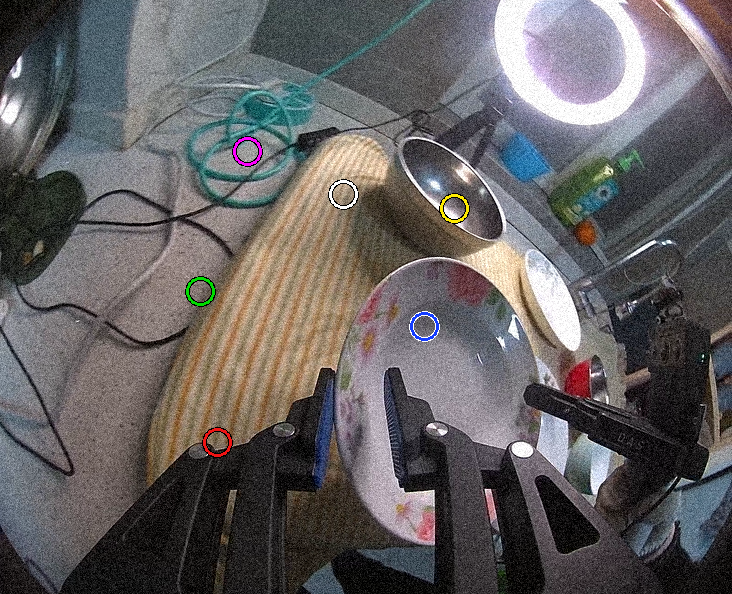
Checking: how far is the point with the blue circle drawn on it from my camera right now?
172mm

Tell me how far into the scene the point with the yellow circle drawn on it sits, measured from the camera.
309mm

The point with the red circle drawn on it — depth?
144mm

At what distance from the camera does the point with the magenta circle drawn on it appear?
289mm

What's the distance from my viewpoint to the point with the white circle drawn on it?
278mm

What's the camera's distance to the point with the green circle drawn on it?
204mm

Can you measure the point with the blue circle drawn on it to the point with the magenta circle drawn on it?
293mm

